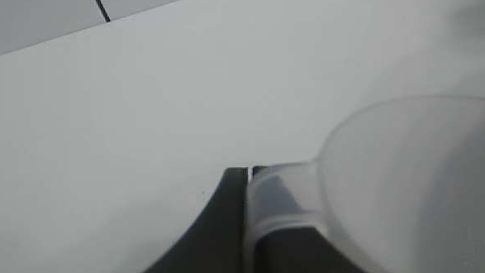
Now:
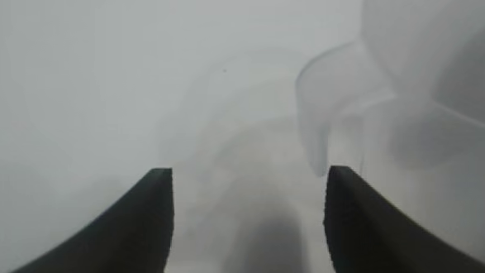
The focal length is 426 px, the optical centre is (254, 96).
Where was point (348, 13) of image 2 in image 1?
[332, 123]
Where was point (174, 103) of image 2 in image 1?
[154, 235]
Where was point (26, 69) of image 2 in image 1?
out of view
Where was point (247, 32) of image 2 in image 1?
[230, 147]
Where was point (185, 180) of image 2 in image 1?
out of view
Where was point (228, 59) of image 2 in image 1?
[211, 180]
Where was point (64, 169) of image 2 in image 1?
out of view
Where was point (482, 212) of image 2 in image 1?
out of view
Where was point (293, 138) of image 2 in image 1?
out of view
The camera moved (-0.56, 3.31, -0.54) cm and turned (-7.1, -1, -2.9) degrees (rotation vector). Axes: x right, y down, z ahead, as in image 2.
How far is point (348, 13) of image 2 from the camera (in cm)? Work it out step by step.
In image 1: (332, 123)
Lens distortion: small
With the camera's turn undone = (332, 123) rotated by (7.1, 1, 2.9) degrees = (340, 74)
Parallax in y = 74 - 13 = 61 px
Pixels from centre = 74 - 96 = -22 px
Depth = (focal length × move down - pixels from centre × move ahead) / parallax = (426 × 3.31 - (-22) × (-0.54)) / 61 = (1410.06 - 11.88) / 61 = 1398.18 / 61 = 22.9 cm
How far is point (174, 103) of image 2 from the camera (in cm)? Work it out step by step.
In image 1: (154, 235)
Lens distortion: small
With the camera's turn undone = (154, 235) rotated by (7.1, 1, 2.9) degrees = (159, 173)
Parallax in y = 173 - 103 = 70 px
Pixels from centre = 173 - 96 = 77 px
Depth = (focal length × move down - pixels from centre × move ahead) / parallax = (426 × 3.31 - 77 × (-0.54)) / 70 = (1410.06 - (-41.58)) / 70 = 1451.64 / 70 = 20.7 cm
